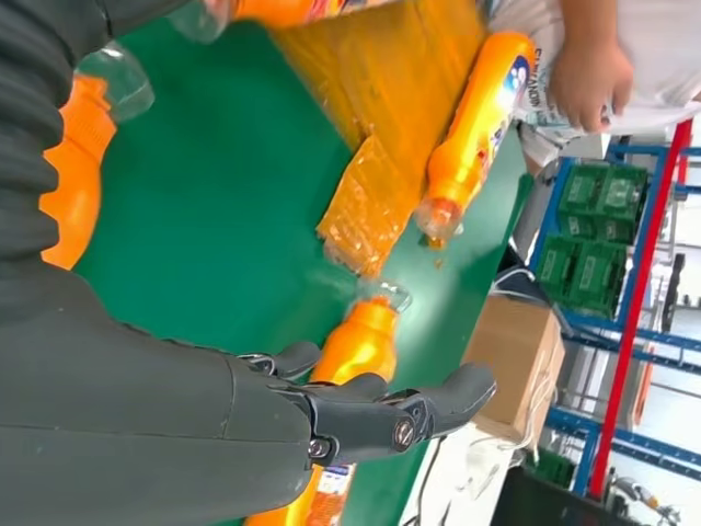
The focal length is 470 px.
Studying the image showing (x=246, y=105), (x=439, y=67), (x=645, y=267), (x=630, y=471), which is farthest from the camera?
(x=630, y=471)

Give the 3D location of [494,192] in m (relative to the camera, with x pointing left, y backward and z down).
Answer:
(-0.244, -0.784, -0.119)

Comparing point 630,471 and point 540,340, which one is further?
point 630,471

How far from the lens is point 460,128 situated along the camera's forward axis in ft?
1.84

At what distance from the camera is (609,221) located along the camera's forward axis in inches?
102.32

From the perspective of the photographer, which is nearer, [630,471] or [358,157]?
[358,157]

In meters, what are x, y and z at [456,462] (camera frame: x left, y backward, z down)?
(-0.180, -0.782, 0.338)

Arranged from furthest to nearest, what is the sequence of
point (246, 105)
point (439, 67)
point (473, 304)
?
1. point (473, 304)
2. point (439, 67)
3. point (246, 105)

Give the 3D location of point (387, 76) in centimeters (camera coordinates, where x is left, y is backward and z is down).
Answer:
(-4.0, -49.7, -19.7)

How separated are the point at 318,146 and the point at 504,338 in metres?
0.52

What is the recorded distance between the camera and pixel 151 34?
311 millimetres

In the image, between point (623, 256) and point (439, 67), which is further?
point (623, 256)

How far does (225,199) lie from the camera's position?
1.231ft

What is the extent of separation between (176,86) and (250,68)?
67mm

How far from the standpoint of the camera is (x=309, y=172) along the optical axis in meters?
0.44

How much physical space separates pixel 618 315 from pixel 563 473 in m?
0.83

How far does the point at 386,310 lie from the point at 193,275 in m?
0.20

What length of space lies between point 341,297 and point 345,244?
5.8 cm

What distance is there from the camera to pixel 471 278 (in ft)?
2.51

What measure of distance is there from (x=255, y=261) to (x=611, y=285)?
2.41 meters

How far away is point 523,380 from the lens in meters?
0.76

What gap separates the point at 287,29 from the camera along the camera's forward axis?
0.39m

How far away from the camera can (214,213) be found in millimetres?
370
